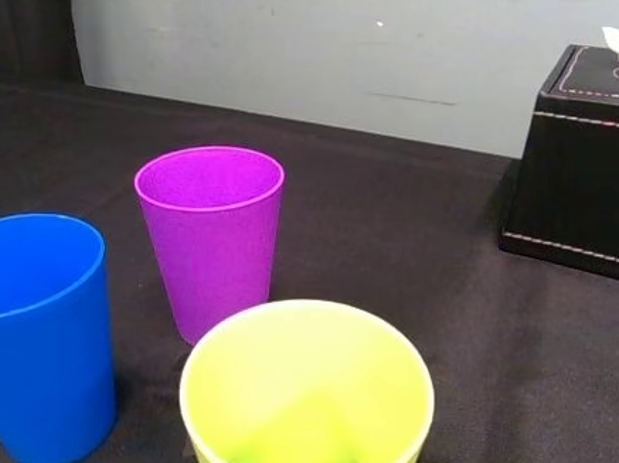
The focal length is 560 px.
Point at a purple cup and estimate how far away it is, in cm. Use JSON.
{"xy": [210, 217], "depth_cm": 21.2}
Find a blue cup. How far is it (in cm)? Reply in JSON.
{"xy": [9, 296], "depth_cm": 21.9}
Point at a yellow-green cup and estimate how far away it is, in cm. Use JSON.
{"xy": [308, 398], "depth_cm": 16.7}
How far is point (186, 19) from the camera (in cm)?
84.0
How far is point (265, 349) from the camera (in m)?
0.160
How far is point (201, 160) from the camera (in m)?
0.266
